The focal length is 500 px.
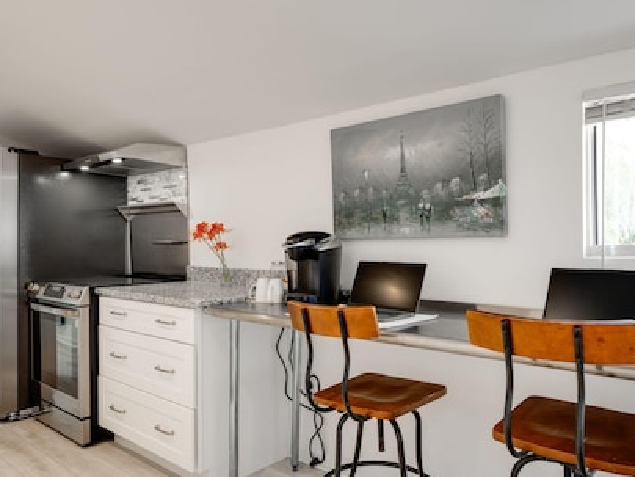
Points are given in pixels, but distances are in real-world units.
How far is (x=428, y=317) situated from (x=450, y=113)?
88cm

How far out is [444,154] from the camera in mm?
2214

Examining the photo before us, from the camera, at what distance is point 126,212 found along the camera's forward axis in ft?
13.4

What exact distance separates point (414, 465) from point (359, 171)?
4.66 feet

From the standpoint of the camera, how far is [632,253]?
1.85 metres

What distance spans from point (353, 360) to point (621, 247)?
131 cm

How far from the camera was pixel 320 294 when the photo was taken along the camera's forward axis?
94.2 inches

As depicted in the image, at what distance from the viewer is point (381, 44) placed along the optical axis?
203 cm

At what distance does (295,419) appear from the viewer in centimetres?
273

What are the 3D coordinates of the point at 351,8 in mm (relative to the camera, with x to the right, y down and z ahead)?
(127, -851, 1867)

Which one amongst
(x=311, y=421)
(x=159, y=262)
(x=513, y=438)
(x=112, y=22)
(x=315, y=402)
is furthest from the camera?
(x=159, y=262)

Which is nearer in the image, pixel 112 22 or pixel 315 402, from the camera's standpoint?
pixel 315 402

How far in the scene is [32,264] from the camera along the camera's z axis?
3534 millimetres

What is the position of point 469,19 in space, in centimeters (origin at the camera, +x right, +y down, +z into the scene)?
(54, -78, 180)

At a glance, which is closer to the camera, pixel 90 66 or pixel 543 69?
pixel 543 69

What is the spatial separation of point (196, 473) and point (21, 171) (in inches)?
95.1

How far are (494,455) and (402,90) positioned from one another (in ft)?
5.32

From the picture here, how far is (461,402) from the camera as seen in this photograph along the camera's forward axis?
2.16 metres

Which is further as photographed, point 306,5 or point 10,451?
point 10,451

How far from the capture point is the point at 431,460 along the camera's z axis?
2.26 metres

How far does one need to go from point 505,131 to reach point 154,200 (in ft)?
8.57

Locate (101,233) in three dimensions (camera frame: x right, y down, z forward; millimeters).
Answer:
(-1703, -44, 3917)

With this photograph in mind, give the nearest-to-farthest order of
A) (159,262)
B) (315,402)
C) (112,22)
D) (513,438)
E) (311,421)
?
(513,438) → (315,402) → (112,22) → (311,421) → (159,262)
